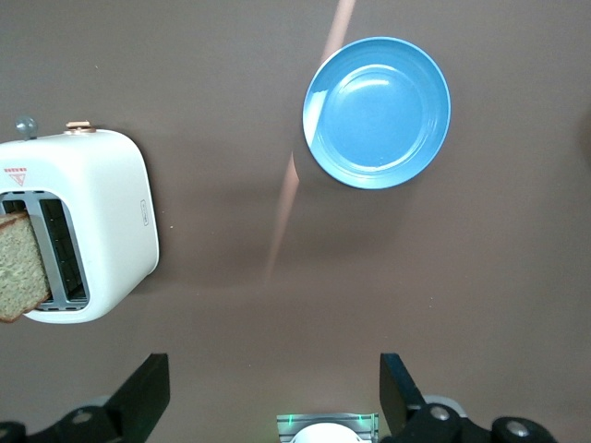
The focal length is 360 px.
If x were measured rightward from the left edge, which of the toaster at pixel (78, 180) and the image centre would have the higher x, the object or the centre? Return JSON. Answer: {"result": "the centre"}
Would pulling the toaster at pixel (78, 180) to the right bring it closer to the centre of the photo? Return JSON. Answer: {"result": "yes"}
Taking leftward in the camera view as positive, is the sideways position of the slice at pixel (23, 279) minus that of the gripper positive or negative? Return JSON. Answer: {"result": "positive"}
